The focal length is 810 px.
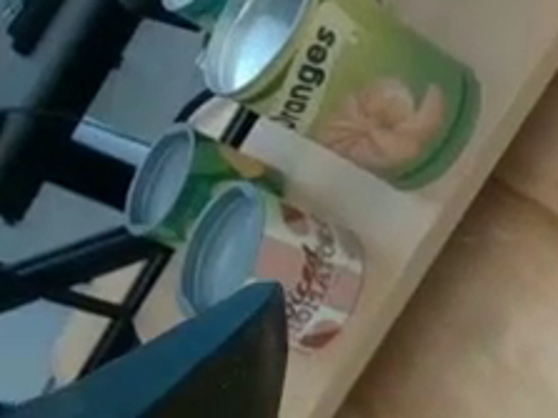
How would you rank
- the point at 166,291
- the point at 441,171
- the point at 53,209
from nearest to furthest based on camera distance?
the point at 441,171 < the point at 166,291 < the point at 53,209

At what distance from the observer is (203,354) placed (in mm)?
86

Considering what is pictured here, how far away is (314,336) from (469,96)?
12.8 centimetres

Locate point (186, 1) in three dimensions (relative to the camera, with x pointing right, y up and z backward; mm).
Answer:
(-41, 98, -395)

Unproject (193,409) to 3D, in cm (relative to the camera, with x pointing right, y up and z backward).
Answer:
(-0.7, -1.9, -8.2)

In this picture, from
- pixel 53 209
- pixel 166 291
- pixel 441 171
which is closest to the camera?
pixel 441 171

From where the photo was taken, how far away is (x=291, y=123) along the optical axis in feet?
1.092

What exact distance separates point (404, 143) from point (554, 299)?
93 millimetres

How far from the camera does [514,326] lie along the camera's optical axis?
1.146 feet

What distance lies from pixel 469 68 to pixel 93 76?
595 millimetres

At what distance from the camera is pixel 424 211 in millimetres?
359

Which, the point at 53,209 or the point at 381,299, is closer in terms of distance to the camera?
the point at 381,299

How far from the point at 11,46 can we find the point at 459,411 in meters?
0.801

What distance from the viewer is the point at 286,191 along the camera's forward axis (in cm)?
45.6

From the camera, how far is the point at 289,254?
355 millimetres

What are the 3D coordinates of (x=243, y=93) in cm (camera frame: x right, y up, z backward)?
(-1.2, 4.5, -32.3)

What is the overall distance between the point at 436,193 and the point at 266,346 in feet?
0.873

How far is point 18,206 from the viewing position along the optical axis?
36.31 inches

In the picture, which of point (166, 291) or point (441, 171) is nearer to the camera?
point (441, 171)

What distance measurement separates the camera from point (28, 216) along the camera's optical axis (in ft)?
3.197

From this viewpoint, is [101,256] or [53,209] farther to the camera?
[53,209]

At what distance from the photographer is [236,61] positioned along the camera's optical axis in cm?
33.5

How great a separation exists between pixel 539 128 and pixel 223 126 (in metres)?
0.328
